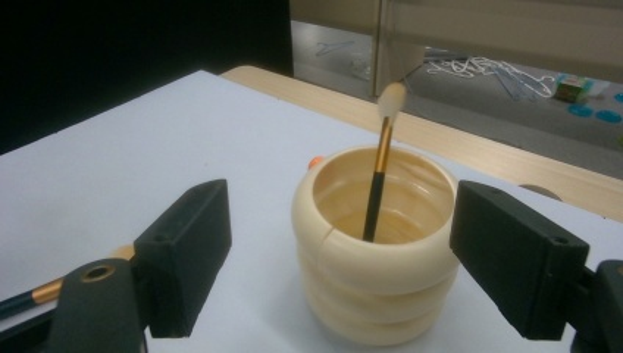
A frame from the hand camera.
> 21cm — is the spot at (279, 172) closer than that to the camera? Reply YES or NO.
NO
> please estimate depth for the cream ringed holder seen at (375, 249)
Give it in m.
0.154
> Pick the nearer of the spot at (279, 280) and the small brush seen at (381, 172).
small brush seen at (381, 172)
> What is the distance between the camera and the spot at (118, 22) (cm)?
72.8
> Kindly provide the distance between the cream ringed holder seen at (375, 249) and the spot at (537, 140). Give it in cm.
172.7
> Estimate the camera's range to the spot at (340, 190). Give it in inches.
9.0
